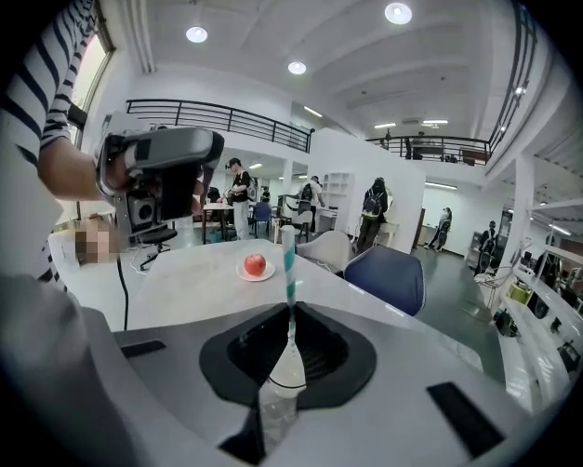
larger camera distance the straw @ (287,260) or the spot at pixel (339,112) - The spot at pixel (339,112).
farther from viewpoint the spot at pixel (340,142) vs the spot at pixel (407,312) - The spot at pixel (340,142).
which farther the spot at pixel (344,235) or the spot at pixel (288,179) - The spot at pixel (288,179).
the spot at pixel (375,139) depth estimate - 411 centimeters.
